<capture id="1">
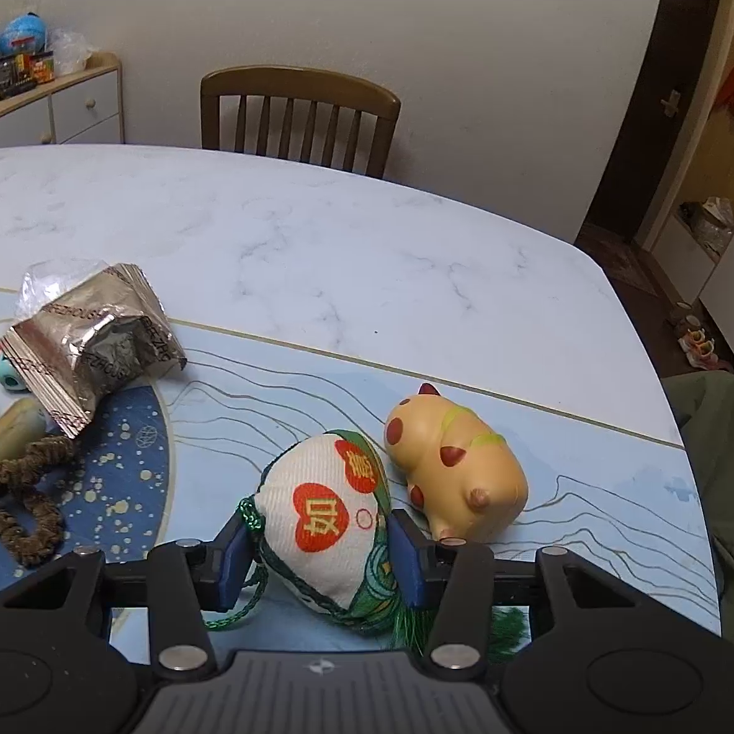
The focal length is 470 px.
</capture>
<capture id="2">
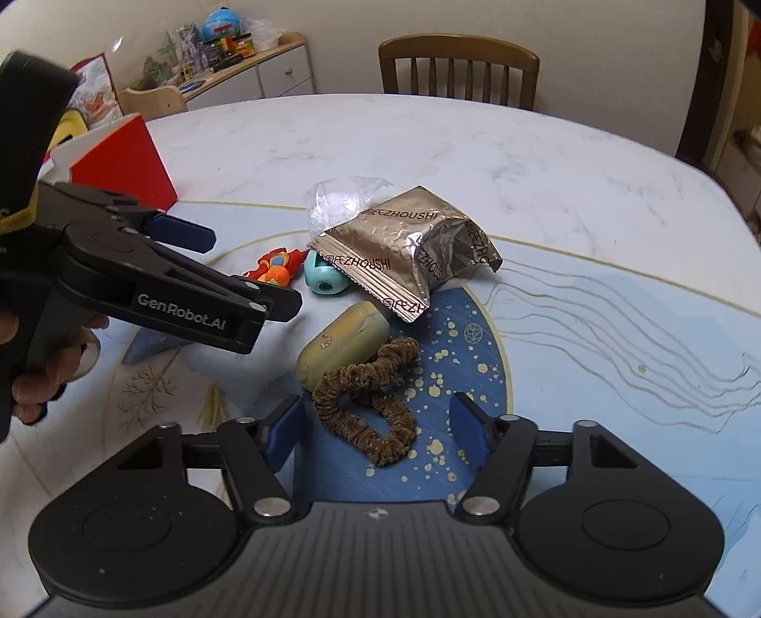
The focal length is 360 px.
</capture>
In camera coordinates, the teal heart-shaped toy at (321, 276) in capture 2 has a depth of 8.0 inches.
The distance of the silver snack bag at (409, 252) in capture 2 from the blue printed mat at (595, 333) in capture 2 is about 4.7 inches.
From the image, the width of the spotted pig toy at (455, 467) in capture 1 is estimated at 1.8 inches.
